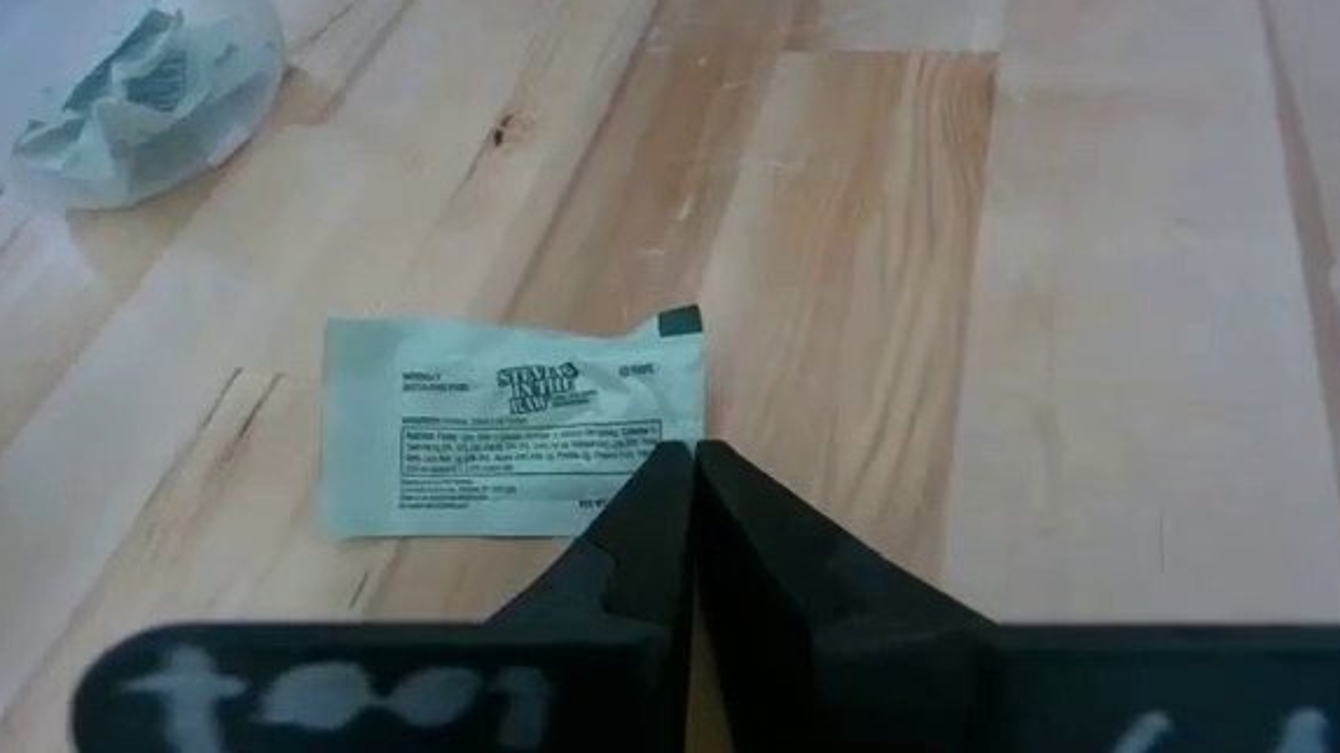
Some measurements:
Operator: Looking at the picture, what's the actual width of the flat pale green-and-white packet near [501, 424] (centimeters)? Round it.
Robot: 3 cm.
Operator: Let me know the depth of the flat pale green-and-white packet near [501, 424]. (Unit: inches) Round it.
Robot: 5 in.
